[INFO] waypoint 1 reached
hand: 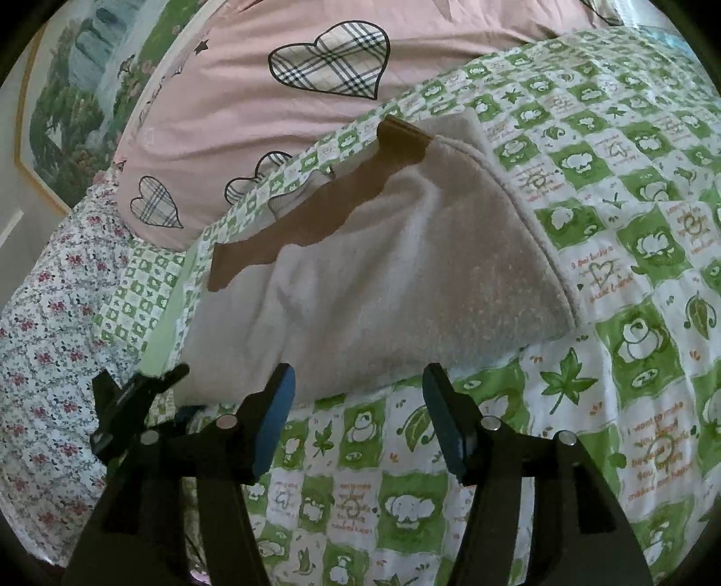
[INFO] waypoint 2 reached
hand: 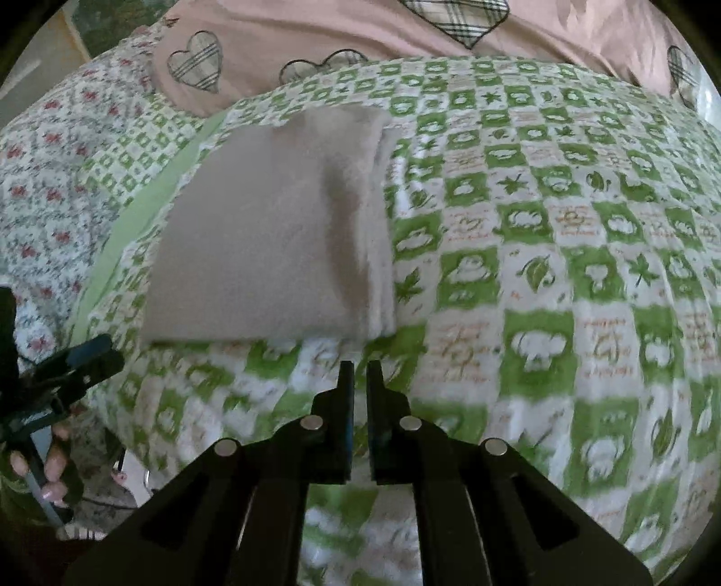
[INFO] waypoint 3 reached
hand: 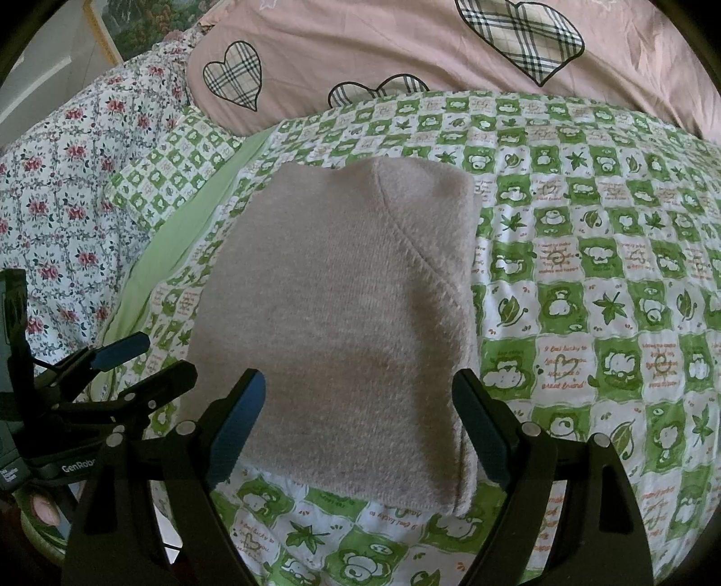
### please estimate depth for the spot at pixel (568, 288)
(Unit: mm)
~169 millimeters.

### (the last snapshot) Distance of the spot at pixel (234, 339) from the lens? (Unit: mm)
~190 millimeters.

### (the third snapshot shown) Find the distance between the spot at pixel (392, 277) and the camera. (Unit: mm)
~173 millimeters.

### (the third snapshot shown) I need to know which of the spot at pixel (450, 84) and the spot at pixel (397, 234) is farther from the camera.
The spot at pixel (450, 84).

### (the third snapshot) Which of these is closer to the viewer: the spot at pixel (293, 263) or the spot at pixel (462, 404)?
The spot at pixel (462, 404).

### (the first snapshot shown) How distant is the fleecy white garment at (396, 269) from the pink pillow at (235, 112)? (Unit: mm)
~470 millimeters.

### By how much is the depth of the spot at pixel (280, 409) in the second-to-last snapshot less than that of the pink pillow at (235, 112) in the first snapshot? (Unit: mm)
238 millimeters.

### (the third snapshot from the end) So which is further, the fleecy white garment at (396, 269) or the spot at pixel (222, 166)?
The spot at pixel (222, 166).

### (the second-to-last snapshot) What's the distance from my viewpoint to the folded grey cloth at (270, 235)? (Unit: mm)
~188 millimeters.

